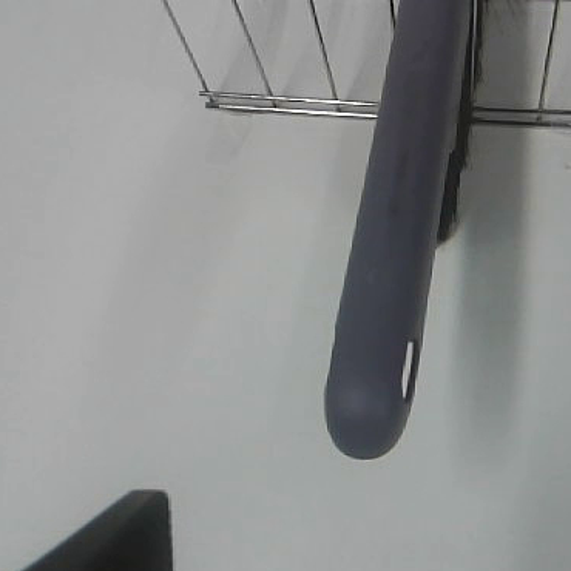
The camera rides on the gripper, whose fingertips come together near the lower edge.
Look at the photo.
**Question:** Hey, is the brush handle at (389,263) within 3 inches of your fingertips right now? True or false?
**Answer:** false

